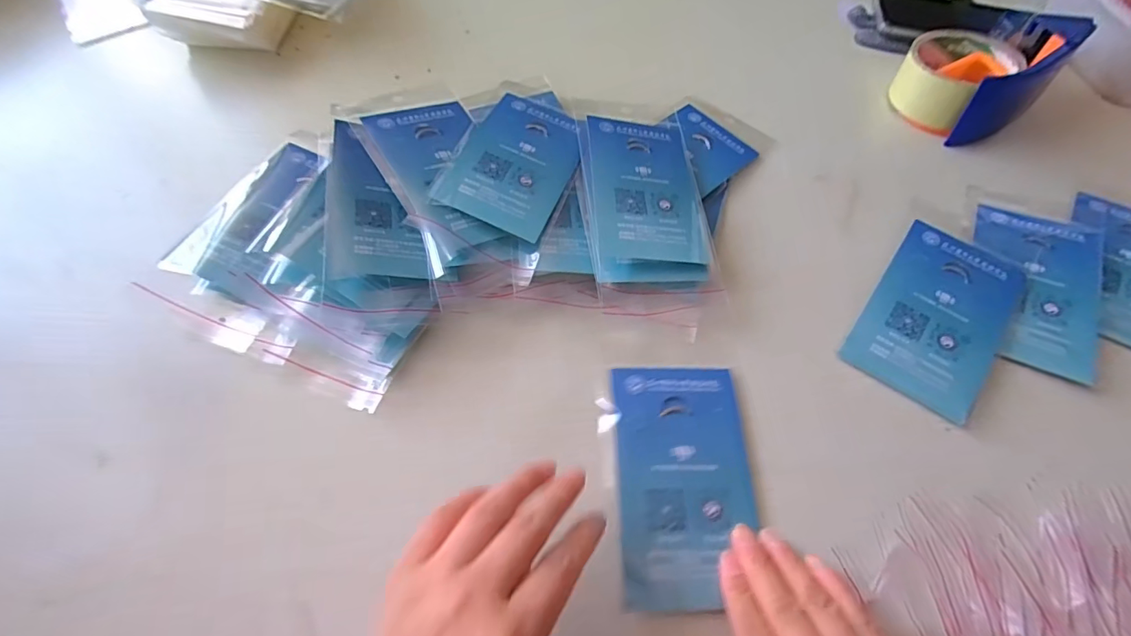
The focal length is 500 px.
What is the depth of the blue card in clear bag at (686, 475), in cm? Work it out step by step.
Opposite edges: (678, 367), (693, 613)
Physical size ≈ 14.4 cm
Size in the image = √((693 − 678)² + (613 − 367)²) = 246 px
Distance = focal length × physical size / size in the image = 500 × 14.4 / 246 = 29.3 cm
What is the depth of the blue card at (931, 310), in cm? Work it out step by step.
Opposite edges: (975, 245), (900, 394)
Physical size ≈ 11.4 cm
Size in the image = √((975 − 900)² + (394 − 245)²) = 167 px
Distance = focal length × physical size / size in the image = 500 × 11.4 / 167 = 34.1 cm
